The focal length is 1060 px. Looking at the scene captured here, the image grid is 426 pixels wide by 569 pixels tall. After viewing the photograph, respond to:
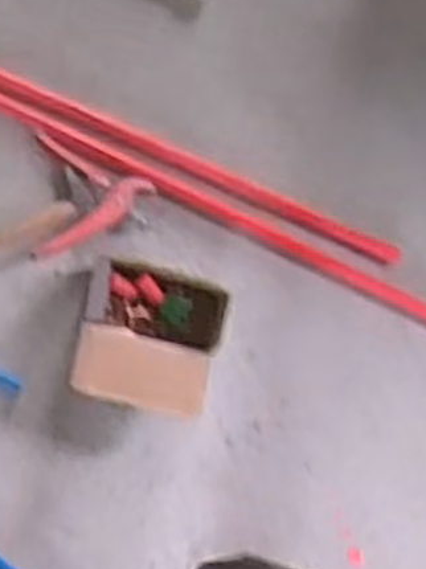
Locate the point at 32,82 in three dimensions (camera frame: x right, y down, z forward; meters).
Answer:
(-0.261, -0.289, 1.551)

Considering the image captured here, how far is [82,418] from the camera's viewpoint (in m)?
1.433

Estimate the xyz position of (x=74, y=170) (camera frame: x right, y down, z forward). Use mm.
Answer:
(-196, -161, 1512)

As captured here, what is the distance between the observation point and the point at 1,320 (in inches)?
57.01

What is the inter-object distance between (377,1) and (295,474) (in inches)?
29.31

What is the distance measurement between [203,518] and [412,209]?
0.605 m

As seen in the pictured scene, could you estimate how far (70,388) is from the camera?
1.427 m

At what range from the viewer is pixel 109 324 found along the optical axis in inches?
56.58

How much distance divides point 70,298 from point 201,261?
0.676 ft

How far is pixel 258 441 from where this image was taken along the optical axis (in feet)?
4.923

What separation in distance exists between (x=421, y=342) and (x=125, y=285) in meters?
0.444

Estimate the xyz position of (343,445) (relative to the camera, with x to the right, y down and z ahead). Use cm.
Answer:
(18.8, 23.4, 155.1)

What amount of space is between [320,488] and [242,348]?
23.0cm

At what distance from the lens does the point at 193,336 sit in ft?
4.843

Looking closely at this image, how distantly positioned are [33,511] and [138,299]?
32.7cm

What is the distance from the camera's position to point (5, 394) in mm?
1434

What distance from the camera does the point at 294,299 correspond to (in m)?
1.551

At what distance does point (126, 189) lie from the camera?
4.970ft
